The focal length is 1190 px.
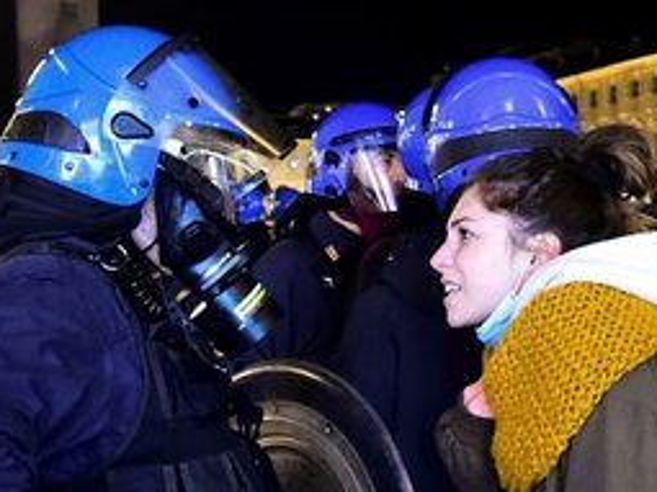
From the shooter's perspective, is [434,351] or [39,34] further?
[39,34]

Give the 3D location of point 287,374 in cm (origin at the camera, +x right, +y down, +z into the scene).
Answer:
(-11, 33, 304)

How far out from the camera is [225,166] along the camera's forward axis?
9.09 ft

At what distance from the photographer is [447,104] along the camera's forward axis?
140 inches

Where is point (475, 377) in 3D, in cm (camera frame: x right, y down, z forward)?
(39, 35, 314)

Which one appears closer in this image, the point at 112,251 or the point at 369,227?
the point at 112,251

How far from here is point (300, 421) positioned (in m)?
2.91

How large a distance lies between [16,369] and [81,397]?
0.14 m

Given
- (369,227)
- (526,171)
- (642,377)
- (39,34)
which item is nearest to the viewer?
(642,377)

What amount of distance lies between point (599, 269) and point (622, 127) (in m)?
0.67

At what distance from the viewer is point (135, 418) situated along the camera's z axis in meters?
2.31

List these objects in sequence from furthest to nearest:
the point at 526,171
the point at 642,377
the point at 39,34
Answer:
1. the point at 39,34
2. the point at 526,171
3. the point at 642,377

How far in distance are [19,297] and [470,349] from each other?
1333 millimetres

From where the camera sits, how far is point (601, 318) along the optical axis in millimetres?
2232

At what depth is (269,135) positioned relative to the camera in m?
2.88

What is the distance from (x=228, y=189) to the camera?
281 cm

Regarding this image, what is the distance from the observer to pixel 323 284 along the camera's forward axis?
4450 mm

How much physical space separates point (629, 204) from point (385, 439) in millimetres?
769

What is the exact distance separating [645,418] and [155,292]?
1.04 meters

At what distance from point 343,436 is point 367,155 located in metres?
2.37

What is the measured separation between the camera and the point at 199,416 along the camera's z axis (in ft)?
8.02

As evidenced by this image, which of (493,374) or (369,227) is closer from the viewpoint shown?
(493,374)

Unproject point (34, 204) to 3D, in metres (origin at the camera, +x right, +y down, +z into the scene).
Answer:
(-0.61, -0.08, 2.51)
